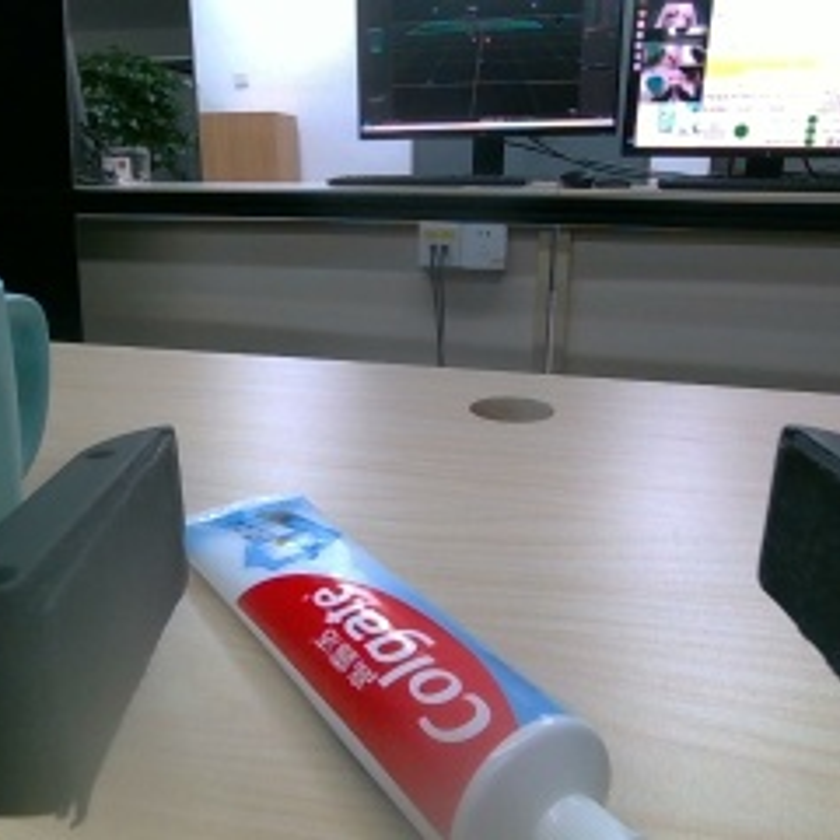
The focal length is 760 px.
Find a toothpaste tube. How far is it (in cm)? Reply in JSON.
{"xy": [386, 673], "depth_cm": 16.4}
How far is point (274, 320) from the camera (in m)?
1.578
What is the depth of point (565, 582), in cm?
25.8
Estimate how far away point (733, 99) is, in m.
1.496
